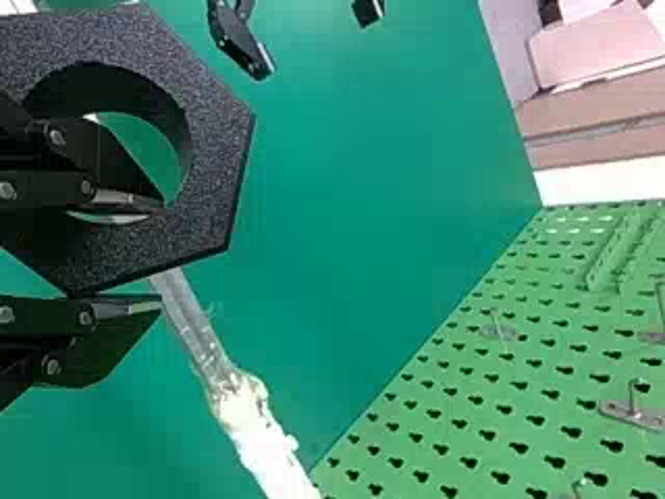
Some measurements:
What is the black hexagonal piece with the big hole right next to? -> The black gripper fingers
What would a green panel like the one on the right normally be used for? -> Hanging tools or parts on hooks
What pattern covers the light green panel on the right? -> It has rows of small dark keyhole-shaped holes.
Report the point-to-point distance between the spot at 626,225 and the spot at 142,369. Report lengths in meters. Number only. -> 0.920
